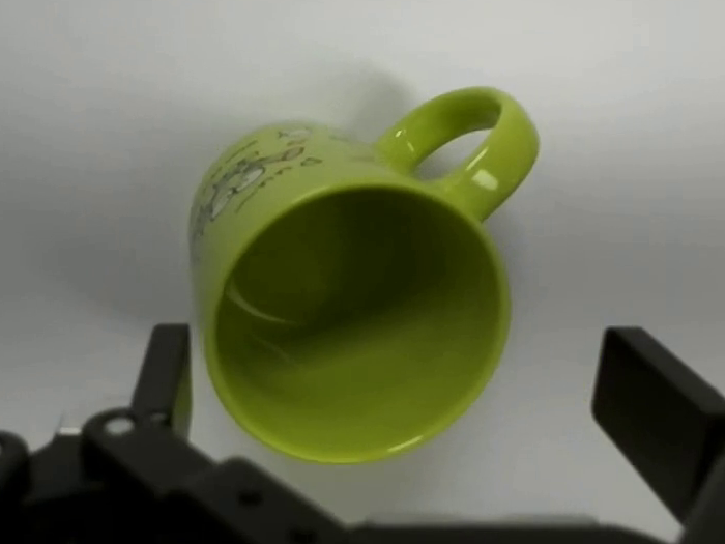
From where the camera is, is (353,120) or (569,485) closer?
(353,120)

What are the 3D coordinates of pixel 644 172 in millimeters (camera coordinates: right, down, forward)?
(113, -41, 328)

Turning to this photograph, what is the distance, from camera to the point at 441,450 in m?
0.35

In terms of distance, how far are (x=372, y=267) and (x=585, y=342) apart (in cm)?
11.8

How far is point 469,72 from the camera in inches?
11.46

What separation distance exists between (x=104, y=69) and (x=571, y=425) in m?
0.26

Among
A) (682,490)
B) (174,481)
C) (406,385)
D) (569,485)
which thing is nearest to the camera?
(174,481)

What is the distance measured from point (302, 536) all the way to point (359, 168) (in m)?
0.13

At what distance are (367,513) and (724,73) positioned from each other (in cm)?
23.6

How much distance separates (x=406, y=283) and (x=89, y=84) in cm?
13.0

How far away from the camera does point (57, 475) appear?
108mm

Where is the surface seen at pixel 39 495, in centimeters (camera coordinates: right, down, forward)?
(-4.6, 3.2, 10.4)

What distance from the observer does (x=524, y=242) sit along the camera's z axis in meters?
0.33

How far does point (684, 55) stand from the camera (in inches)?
12.39

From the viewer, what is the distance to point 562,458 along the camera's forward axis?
0.37 m

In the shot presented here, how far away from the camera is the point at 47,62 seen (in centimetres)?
24.5

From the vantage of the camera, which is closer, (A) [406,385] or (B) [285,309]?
(A) [406,385]

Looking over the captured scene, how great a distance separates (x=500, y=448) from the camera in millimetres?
359

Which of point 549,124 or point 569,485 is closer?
point 549,124

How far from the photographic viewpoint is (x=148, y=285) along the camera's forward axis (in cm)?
28.3

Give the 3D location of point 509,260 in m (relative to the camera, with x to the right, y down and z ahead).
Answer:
(0.059, -0.005, 0.325)

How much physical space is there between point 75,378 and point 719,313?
0.28m

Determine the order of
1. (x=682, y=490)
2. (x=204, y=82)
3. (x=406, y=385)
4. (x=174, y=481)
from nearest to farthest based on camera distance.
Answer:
1. (x=174, y=481)
2. (x=682, y=490)
3. (x=406, y=385)
4. (x=204, y=82)
